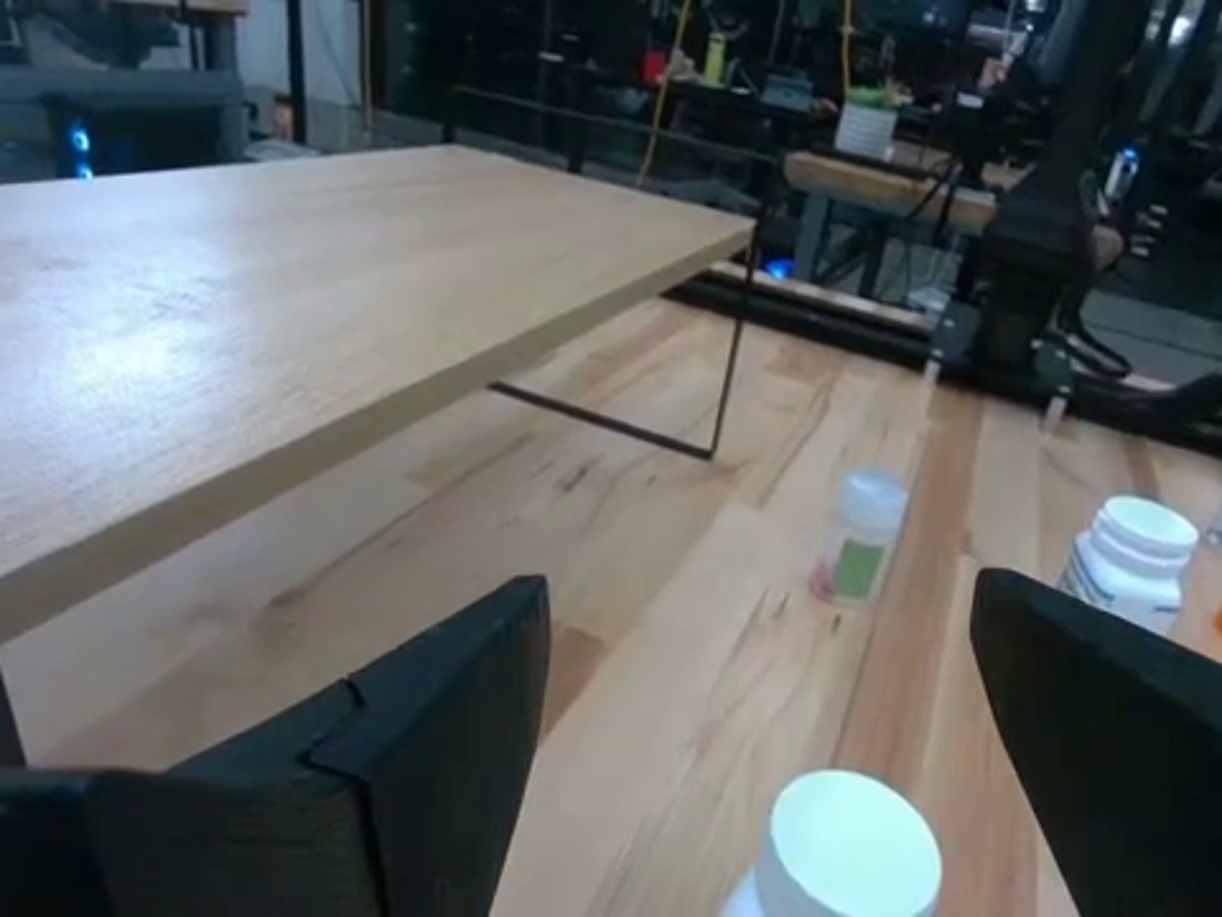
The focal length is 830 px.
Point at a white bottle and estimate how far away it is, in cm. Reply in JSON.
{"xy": [849, 862], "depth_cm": 17.7}
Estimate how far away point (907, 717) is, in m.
0.344
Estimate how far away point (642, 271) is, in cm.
32.0
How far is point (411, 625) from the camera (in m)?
0.342
